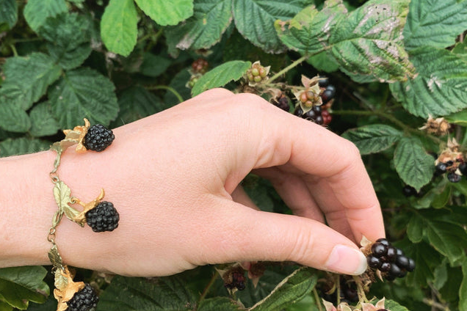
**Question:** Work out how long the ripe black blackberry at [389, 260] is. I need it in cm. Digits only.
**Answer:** 2.0

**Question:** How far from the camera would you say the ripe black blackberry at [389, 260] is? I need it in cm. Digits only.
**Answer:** 29.7

